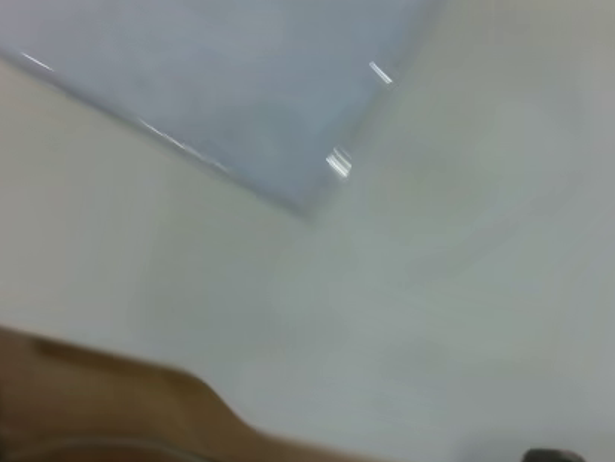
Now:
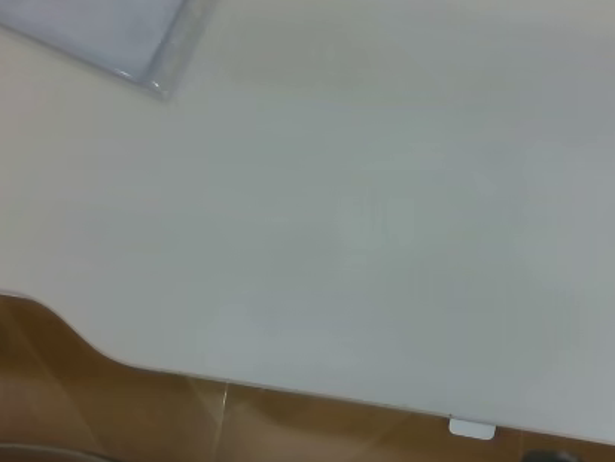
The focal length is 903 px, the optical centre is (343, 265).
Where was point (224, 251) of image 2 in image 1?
[342, 343]
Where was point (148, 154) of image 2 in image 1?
[285, 258]
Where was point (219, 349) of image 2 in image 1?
[334, 425]
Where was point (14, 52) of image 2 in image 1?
[182, 169]
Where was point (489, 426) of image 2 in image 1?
out of view
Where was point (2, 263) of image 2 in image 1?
[165, 341]
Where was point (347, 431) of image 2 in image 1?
hidden
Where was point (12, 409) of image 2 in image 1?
[126, 407]
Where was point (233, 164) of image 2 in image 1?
[353, 271]
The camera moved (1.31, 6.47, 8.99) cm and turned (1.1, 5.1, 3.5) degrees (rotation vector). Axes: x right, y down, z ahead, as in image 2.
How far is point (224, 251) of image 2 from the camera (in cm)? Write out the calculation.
In image 1: (342, 343)
Lens distortion: small
Without the rotation = (342, 343) rotated by (-1.1, -5.1, -3.5) degrees = (267, 363)
Disparity in y = 363 - 251 = 112 px
Pixels from centre = 363 - 265 = 98 px
Depth = (focal length · move down - pixels from centre · move ahead) / disparity = (903 · 6.47 - 98 · 8.99) / 112 = (5842.41 - 881.02) / 112 = 4961.39 / 112 = 44.3 cm
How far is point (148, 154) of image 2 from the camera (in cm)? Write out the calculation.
In image 1: (285, 258)
Lens distortion: small
Without the rotation = (285, 258) rotated by (-1.1, -5.1, -3.5) degrees = (204, 281)
Disparity in y = 281 - 154 = 127 px
Pixels from centre = 281 - 265 = 16 px
Depth = (focal length · move down - pixels from centre · move ahead) / disparity = (903 · 6.47 - 16 · 8.99) / 127 = (5842.41 - 143.84) / 127 = 5698.57 / 127 = 44.9 cm
